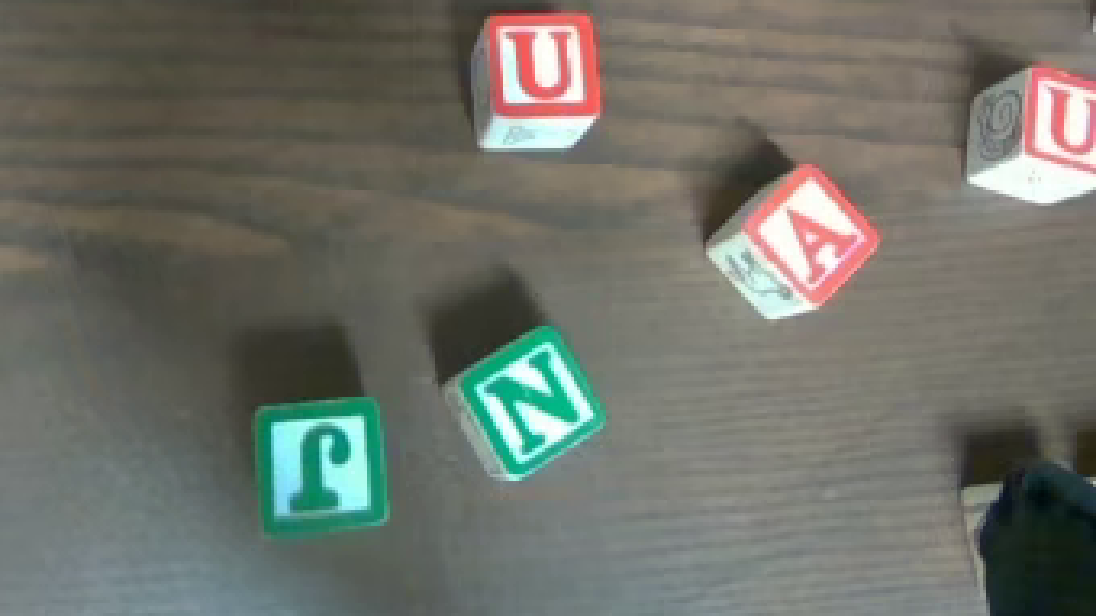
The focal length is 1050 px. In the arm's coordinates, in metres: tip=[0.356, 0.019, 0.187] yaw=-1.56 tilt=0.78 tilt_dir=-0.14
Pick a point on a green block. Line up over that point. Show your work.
Green block: pixel (317, 437)
Spot straight below the gripper: (358, 505)
Gap right in the picture ≈ -0.011 m
Gap up in the picture ≈ 0.016 m
Picture right, in the arm's axes = (cos(yaw), sin(yaw)) = (cos(-1.56), sin(-1.56)) = (0.011, -1.000)
Picture up, in the arm's axes = (-sin(yaw), cos(yaw)) = (1.000, 0.011)
Move = gap right × picture right + gap up × picture up = -0.011 × (0.011, -1.000) + 0.016 × (1.000, 0.011) = (0.016, 0.011) m
Goal = tip + move = (0.356, 0.019) + (0.016, 0.011) = (0.372, 0.030) m
Length of the move = √(0.016² + 0.011²) = 0.019 m
Lined up to begin with (within 0.02 m)? 0.019 < 0.02, so yes
